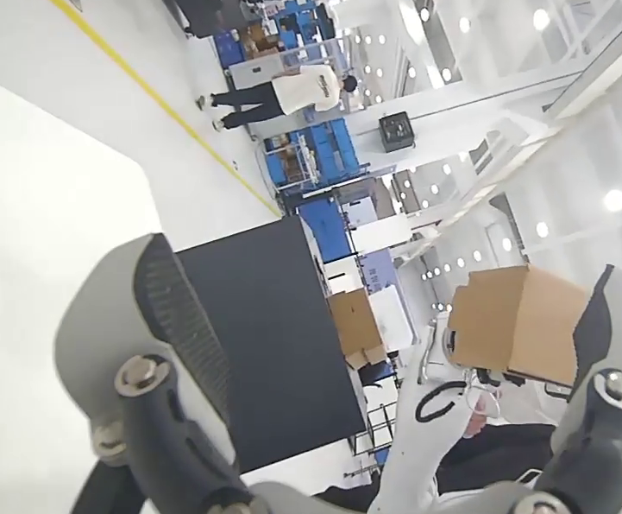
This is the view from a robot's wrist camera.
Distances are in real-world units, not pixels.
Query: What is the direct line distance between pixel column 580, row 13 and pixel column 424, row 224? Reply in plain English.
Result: Going straight from pixel column 580, row 13 to pixel column 424, row 224 covers 13.0 feet.
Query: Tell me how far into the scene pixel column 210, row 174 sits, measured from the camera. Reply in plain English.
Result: Along the camera's viewing axis, pixel column 210, row 174 is 13.0 feet out.
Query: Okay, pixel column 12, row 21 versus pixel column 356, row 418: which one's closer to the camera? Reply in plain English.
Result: In this photo, of pixel column 12, row 21 and pixel column 356, row 418, the one closer to the camera is pixel column 356, row 418.
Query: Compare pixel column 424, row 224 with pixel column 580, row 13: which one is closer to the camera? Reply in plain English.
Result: Between pixel column 424, row 224 and pixel column 580, row 13, the one more in the foreground is pixel column 580, row 13.
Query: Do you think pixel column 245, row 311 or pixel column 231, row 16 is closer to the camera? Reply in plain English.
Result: Of pixel column 245, row 311 and pixel column 231, row 16, the one in front from the camera's view is pixel column 245, row 311.
